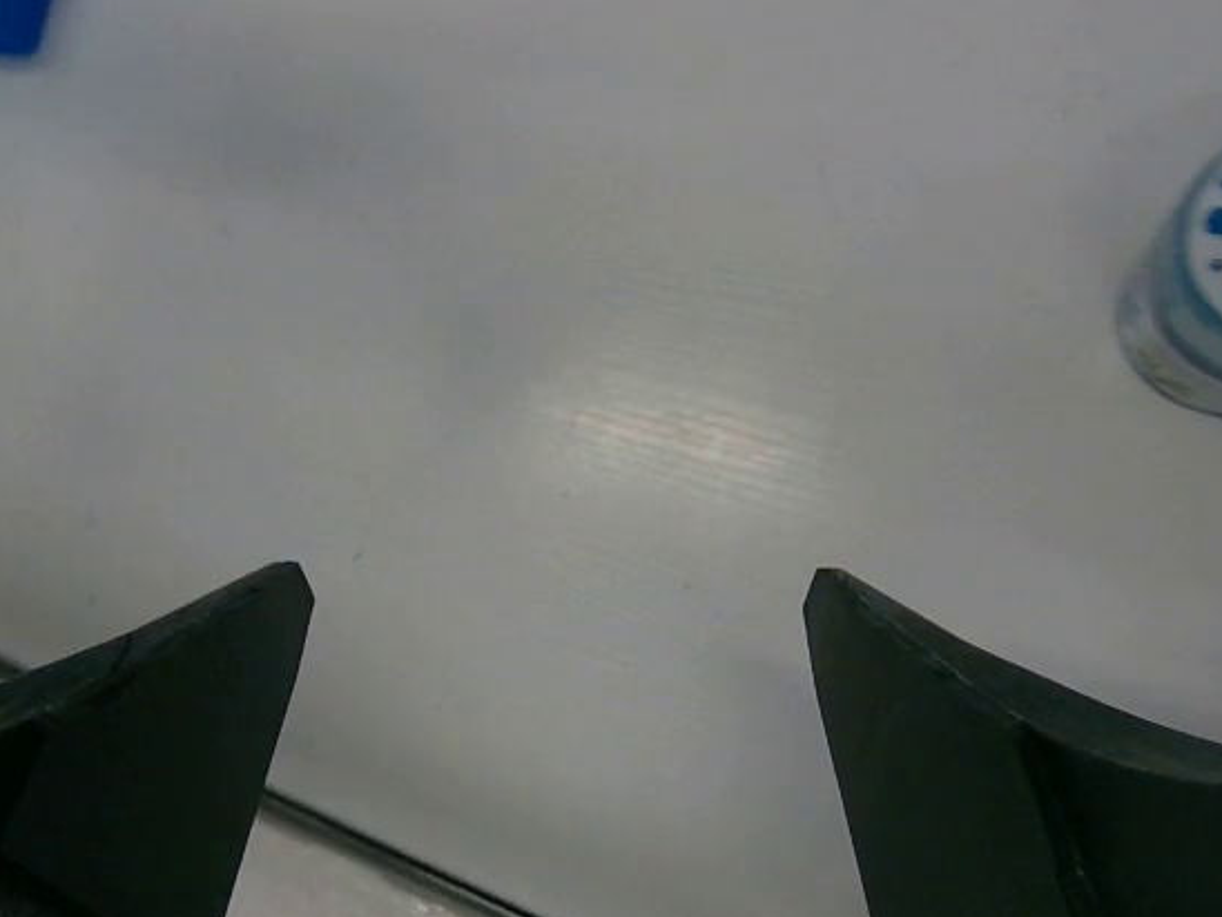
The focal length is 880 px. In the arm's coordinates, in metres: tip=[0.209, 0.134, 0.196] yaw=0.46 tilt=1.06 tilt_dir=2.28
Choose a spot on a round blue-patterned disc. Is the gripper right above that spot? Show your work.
Round blue-patterned disc: at (1218, 280)
Where the gripper would land: (771, 595)
Offset right in the picture ≈ 0.124 m
Offset up in the picture ≈ 0.076 m
Picture right, in the arm's axes = (cos(yaw), sin(yaw)) = (cos(0.46), sin(0.46)) = (0.896, 0.444)
Picture up, in the arm's axes = (-sin(yaw), cos(yaw)) = (-0.444, 0.896)
Move = offset right × picture right + offset up × picture up = 0.124 × (0.896, 0.444) + 0.076 × (-0.444, 0.896) = (0.077, 0.123) m
Goal = tip + move = (0.209, 0.134) + (0.077, 0.123) = (0.286, 0.257) m
Distance to move = √(0.077² + 0.123²) = 0.145 m
Lined up (within 0.02 m)? 0.145 ≥ 0.02, so no
